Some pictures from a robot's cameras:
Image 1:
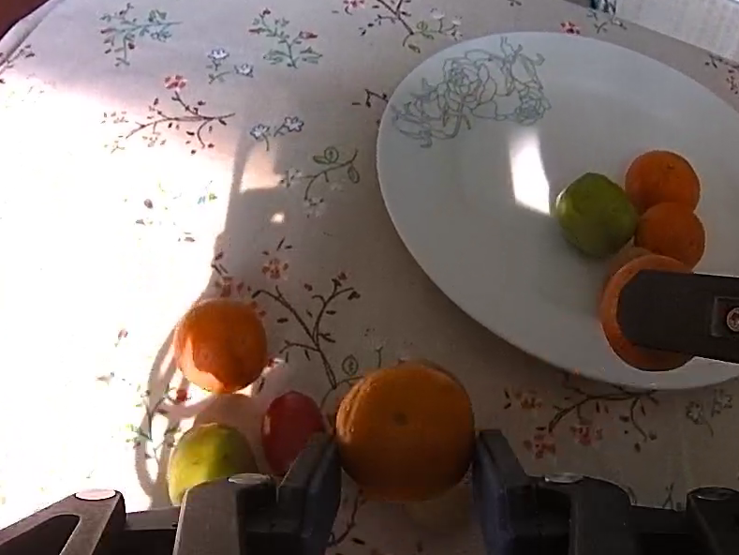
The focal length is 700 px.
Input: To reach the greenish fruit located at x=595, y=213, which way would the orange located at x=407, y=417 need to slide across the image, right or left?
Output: Right
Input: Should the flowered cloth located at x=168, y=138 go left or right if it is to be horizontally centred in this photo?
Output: Right
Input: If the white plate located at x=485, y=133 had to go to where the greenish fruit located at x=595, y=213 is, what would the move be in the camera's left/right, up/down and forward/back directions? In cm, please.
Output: 3.8 cm to the right / 4.1 cm down / 4.7 cm back
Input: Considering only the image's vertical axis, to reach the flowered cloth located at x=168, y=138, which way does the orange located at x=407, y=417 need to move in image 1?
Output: Up
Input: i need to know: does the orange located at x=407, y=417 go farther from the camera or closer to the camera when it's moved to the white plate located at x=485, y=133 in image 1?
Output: Farther
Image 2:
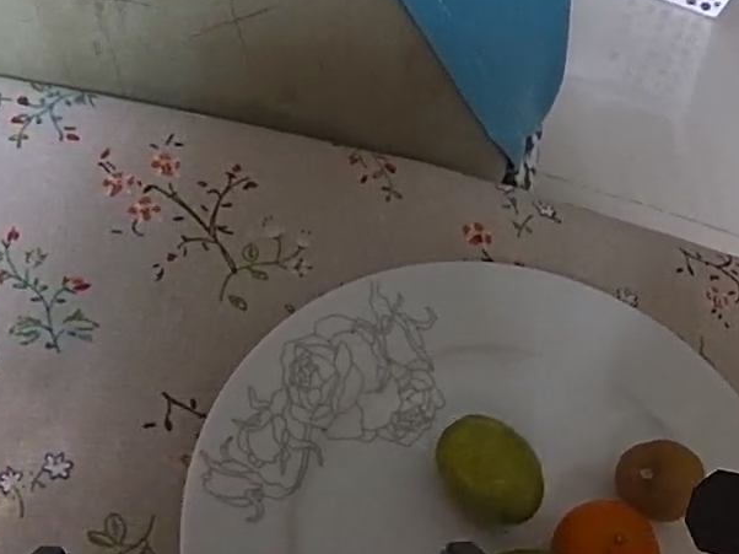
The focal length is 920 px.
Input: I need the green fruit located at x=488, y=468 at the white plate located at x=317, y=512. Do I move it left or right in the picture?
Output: Left
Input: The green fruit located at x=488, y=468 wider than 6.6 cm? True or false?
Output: False
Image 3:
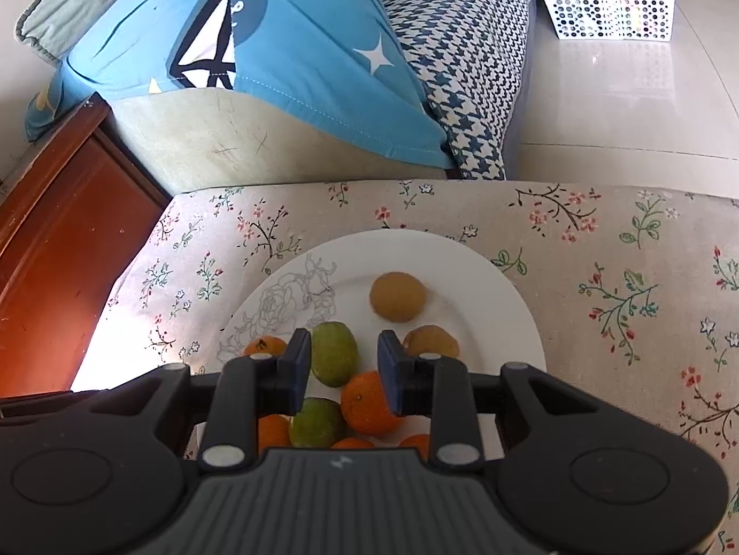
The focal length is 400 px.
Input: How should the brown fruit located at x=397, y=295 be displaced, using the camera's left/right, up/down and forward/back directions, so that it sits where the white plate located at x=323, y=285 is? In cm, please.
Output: 4.2 cm to the left / 0.1 cm up / 3.9 cm forward
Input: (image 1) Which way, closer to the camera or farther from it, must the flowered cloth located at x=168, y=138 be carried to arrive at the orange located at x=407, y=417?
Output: Closer
